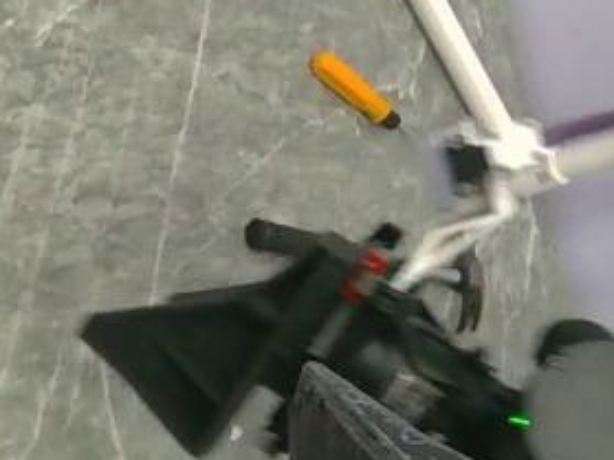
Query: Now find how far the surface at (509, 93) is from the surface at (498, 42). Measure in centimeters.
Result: 4.8 cm
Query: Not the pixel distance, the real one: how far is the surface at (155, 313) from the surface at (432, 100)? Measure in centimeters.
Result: 48.4 cm
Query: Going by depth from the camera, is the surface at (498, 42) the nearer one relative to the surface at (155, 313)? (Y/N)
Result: N
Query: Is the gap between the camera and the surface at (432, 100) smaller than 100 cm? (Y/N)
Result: Y
